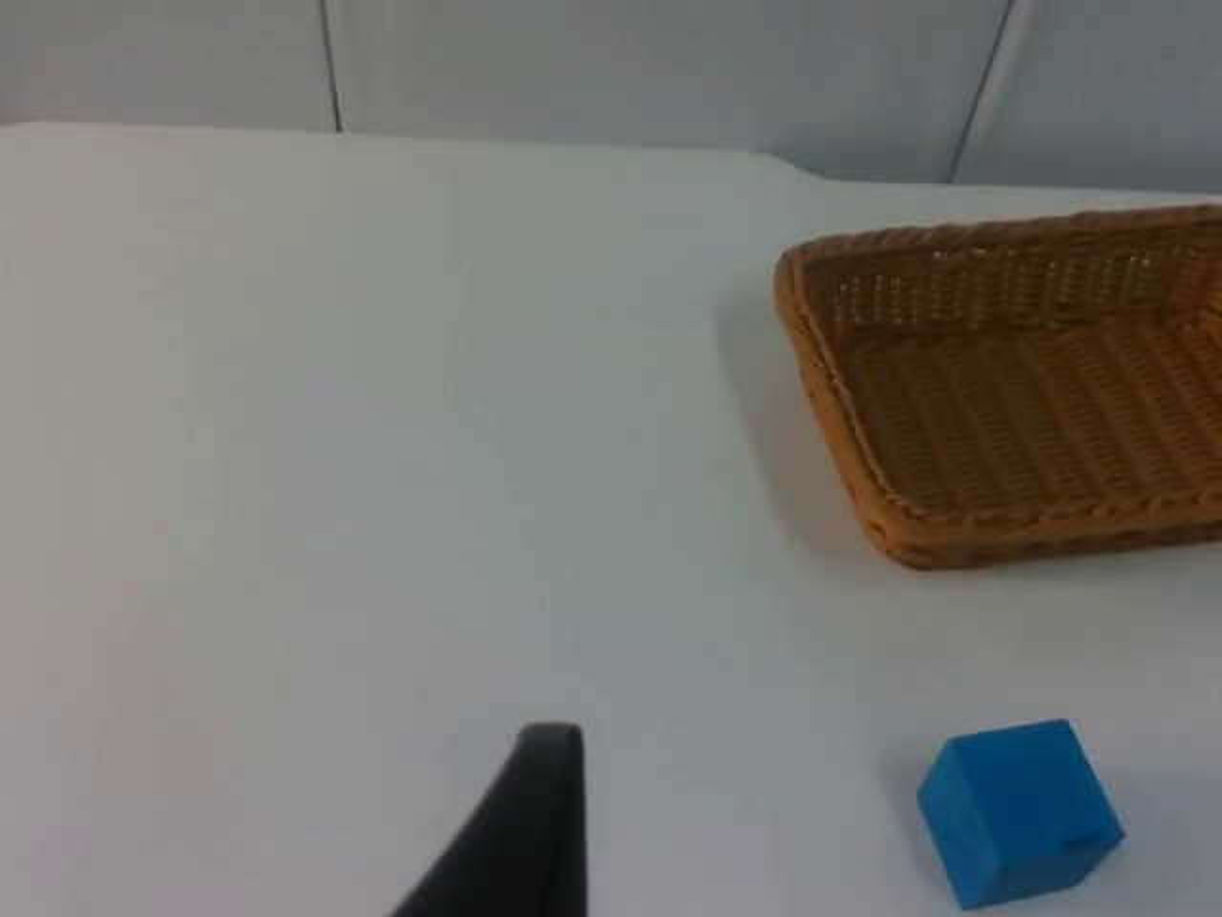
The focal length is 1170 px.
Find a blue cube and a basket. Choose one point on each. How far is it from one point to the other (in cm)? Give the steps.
Blue cube: at (1020, 820), depth ~ 42.5 cm
Basket: at (1012, 381), depth ~ 62.5 cm
Difference across the image ~ 18.6 cm
Depth difference = 62.5 - 42.5 = 20.0 cm
Distance = sqrt(difference across the image**2 + depth difference**2) = sqrt(18.6**2 + 20.0**2) = 27.3 cm
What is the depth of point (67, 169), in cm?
69.0
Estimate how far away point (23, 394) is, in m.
0.58
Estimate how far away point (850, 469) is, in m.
0.51
